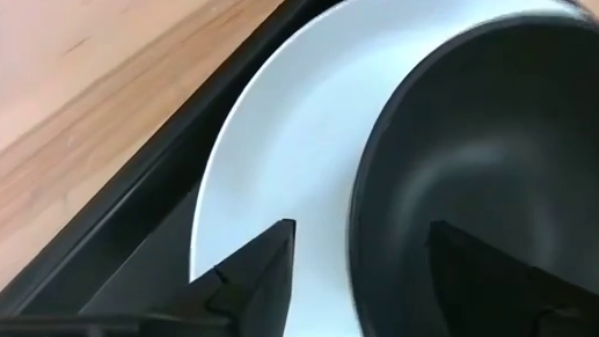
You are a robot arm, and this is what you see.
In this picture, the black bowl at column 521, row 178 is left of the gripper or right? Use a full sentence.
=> Compared with the jaws, the black bowl at column 521, row 178 is off to the right.
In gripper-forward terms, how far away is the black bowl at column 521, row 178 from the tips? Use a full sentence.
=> The forward distance from the fingertips along the approach axis to the black bowl at column 521, row 178 is 4.4 centimeters.
